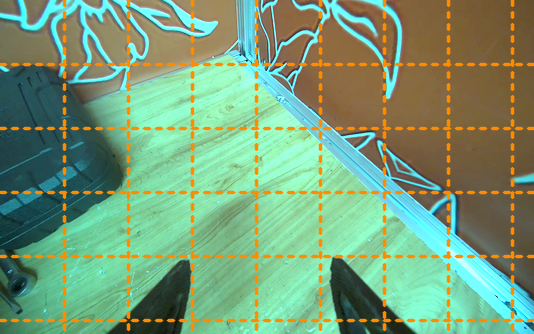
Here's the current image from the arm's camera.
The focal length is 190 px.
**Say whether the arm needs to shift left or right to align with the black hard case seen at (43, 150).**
left

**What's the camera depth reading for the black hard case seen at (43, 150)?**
8 inches

